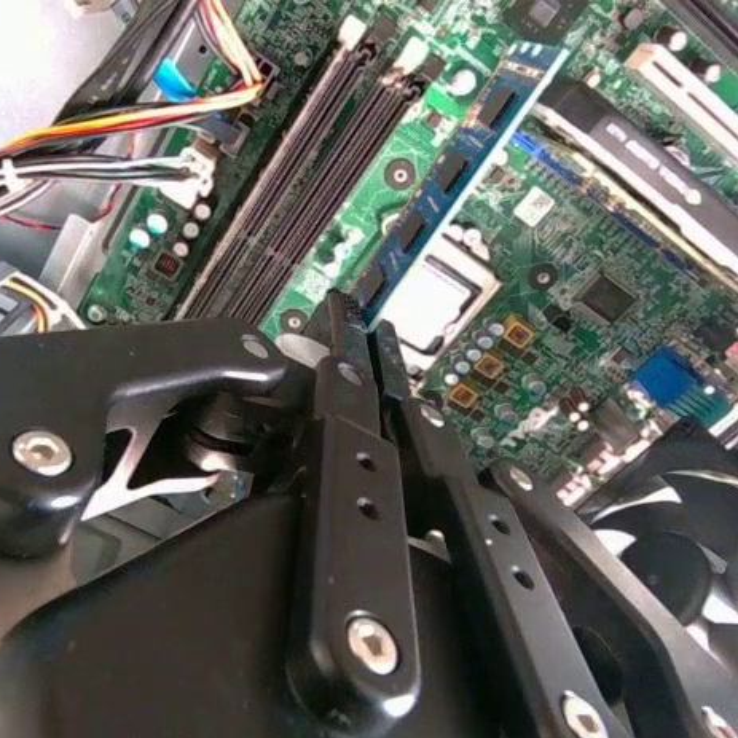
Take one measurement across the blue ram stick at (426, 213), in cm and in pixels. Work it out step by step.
True size ≈ 7.6 cm
Opposite edges: (363, 305), (545, 44)
Apparent size = sqrt((545 - 363)^2 + (305 - 44)^2) = 318 px
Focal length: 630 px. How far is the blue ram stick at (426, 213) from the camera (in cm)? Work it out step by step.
Depth = focal length * true size / apparent size = 630 * 7.6 / 318 = 15.1 cm
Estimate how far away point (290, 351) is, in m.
0.138
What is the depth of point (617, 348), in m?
0.278
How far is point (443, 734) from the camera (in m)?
0.067
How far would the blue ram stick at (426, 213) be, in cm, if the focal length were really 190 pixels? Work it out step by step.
Depth = focal length * true size / apparent size = 190 * 7.6 / 318 = 4.5 cm
